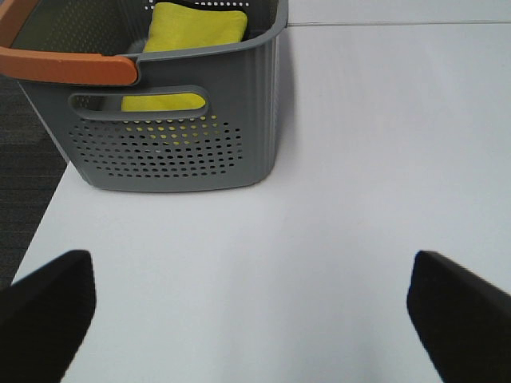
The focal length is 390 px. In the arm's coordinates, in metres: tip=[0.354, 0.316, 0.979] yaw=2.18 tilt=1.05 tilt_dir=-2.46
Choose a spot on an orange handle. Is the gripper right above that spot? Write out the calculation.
Orange handle: at (67, 65)
Going straight down, the gripper lands: below the image
Gap right in the image ≈ -0.138 m
Gap up in the image ≈ 0.187 m
Image right, in the arm's axes = (cos(yaw), sin(yaw)) = (cos(2.18), sin(2.18)) = (-0.572, 0.820)
Image up, in the arm's axes = (-sin(yaw), cos(yaw)) = (-0.820, -0.572)
Move = gap right × image right + gap up × image up = -0.138 × (-0.572, 0.820) + 0.187 × (-0.820, -0.572) = (-0.074, -0.220) m
Target = tip + move = (0.354, 0.316) + (-0.074, -0.220) = (0.280, 0.096) m
Distance to move = √((-0.074)² + (-0.220)²) = 0.232 m
Lined up (within 0.02 m)? 0.232 ≥ 0.02, so no
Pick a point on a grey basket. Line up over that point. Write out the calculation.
Grey basket: at (175, 152)
Going straight down, the gripper lands: below the image
Gap right in the image ≈ -0.086 m
Gap up in the image ≈ 0.194 m
Image right, in the arm's axes = (cos(yaw), sin(yaw)) = (cos(2.18), sin(2.18)) = (-0.572, 0.820)
Image up, in the arm's axes = (-sin(yaw), cos(yaw)) = (-0.820, -0.572)
Move = gap right × image right + gap up × image up = -0.086 × (-0.572, 0.820) + 0.194 × (-0.820, -0.572) = (-0.110, -0.181) m
Target = tip + move = (0.354, 0.316) + (-0.110, -0.181) = (0.244, 0.135) m
Distance to move = √((-0.110)² + (-0.181)²) = 0.212 m
Lined up before the move (within 0.02 m)? 0.212 ≥ 0.02, so no
